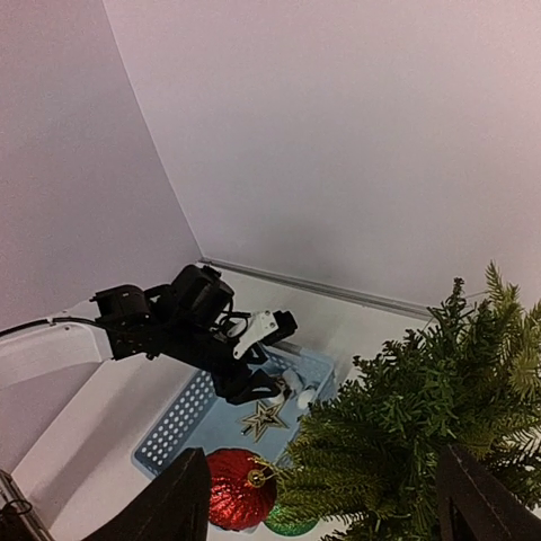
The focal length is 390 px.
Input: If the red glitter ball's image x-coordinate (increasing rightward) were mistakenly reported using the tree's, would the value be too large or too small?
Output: too large
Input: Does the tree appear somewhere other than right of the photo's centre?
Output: no
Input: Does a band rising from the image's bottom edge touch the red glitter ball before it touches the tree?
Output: yes
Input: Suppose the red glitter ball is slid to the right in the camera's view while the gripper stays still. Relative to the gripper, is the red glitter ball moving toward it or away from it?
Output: toward it
